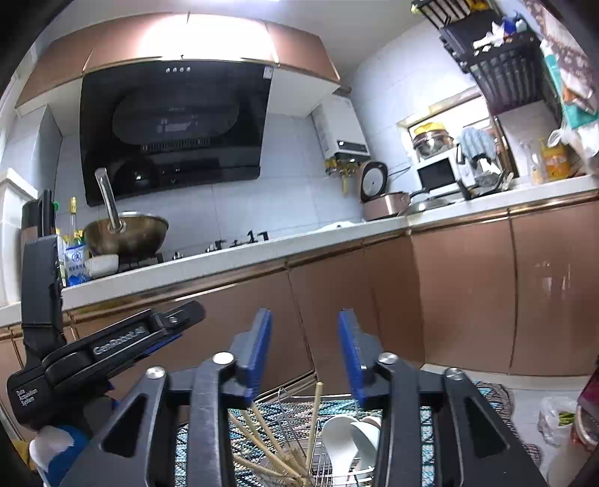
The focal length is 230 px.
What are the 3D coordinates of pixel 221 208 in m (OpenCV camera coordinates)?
(-0.413, -0.229, 1.067)

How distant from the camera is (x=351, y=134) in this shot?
4.640ft

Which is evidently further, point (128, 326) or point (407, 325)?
point (407, 325)

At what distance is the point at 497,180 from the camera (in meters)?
0.853

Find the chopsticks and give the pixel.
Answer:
(270, 438)

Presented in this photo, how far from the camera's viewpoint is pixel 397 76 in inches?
47.26

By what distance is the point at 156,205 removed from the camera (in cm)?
89.5

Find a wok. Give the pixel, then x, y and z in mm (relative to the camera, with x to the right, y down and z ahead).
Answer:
(125, 234), at (-508, -58, 508)

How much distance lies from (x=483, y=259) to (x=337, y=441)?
79.9cm

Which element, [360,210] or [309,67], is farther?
[360,210]

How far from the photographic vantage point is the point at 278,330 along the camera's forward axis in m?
0.561

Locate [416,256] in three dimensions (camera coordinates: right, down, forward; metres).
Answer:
(0.475, 0.004, 0.909)

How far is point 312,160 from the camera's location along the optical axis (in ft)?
4.581

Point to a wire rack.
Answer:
(300, 416)

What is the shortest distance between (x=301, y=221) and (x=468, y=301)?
3.133ft

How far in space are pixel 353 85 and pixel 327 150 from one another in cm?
79.1

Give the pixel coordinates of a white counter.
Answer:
[262, 251]

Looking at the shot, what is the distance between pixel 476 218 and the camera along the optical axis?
2.143 ft

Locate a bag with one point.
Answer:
(554, 416)

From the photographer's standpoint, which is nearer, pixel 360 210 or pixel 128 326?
pixel 128 326

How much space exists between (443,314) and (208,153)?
1246 millimetres

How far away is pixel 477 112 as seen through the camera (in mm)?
912
